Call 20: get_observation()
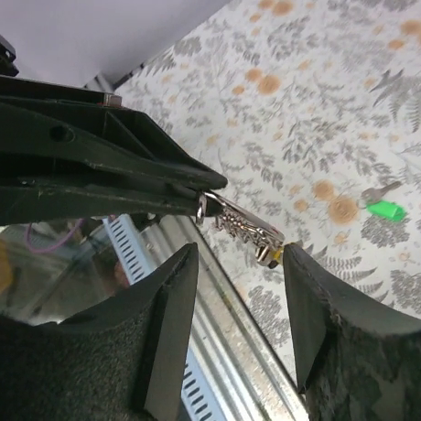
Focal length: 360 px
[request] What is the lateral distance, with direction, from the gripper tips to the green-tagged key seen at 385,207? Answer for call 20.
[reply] Just about 0.185 m to the right.
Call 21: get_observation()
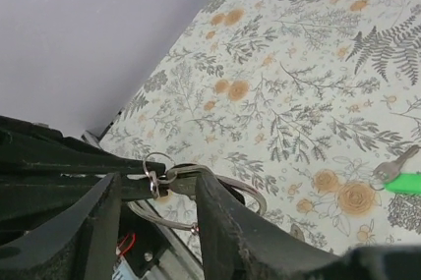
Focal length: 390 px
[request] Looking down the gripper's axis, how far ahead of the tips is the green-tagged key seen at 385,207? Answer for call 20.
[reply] 0.214 m or so.
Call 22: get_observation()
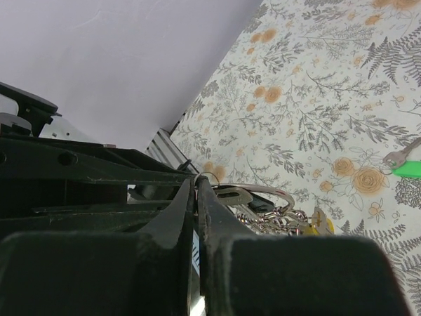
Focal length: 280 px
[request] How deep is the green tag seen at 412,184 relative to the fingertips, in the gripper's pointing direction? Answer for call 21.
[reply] Around 0.128 m forward.
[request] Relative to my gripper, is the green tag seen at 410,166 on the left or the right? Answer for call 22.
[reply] From what I can see, right.
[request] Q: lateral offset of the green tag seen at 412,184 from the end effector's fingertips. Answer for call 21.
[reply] That's 0.255 m to the right.
